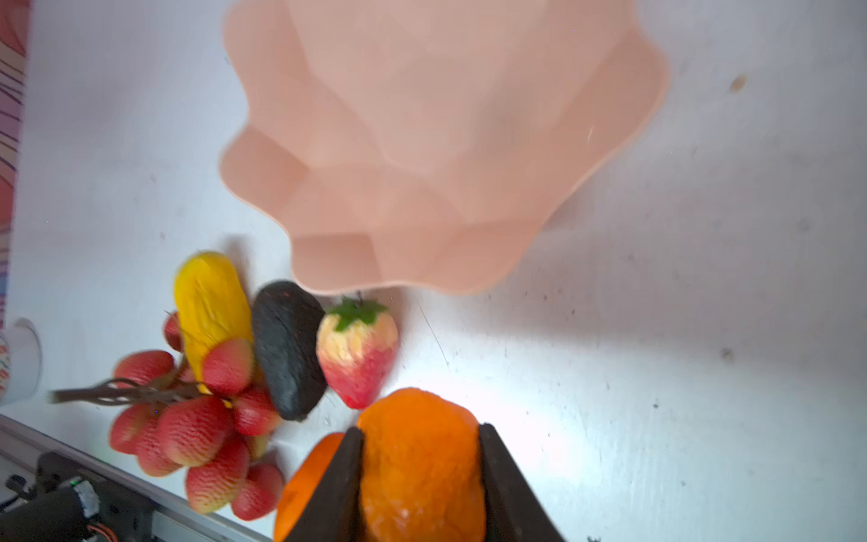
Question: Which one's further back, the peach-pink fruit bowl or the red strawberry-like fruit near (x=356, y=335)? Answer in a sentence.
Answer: Of the peach-pink fruit bowl and the red strawberry-like fruit near (x=356, y=335), the one farther from the camera is the peach-pink fruit bowl.

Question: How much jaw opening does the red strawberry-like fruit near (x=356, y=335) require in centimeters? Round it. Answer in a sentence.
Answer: Width-wise, the red strawberry-like fruit near (x=356, y=335) comes in at 5 centimetres.

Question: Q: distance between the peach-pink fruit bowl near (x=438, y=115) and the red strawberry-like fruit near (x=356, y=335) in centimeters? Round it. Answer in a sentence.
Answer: The red strawberry-like fruit near (x=356, y=335) lies at a distance from the peach-pink fruit bowl near (x=438, y=115) of about 15 centimetres.

